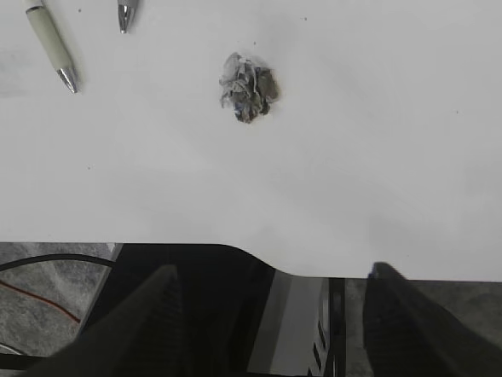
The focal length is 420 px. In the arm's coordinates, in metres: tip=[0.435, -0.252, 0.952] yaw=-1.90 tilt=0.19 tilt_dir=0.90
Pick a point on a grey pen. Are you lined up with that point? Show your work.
Grey pen: at (38, 16)
Where the gripper would land: (310, 139)
Offset right in the image: about -0.174 m
Offset up in the image: about 0.074 m
Image right, in the arm's axes = (cos(yaw), sin(yaw)) = (cos(-1.90), sin(-1.90)) = (-0.323, -0.946)
Image up, in the arm's axes = (-sin(yaw), cos(yaw)) = (0.946, -0.323)
Move = offset right * image right + offset up * image up = -0.174 * (-0.323, -0.946) + 0.074 * (0.946, -0.323) = (0.126, 0.141) m
Goal = tip + move = (0.435, -0.252) + (0.126, 0.141) = (0.561, -0.111) m
Length of the move = sqrt(0.126^2 + 0.141^2) = 0.189 m
Lined up (within 0.02 m)? 0.189 >= 0.02, so no
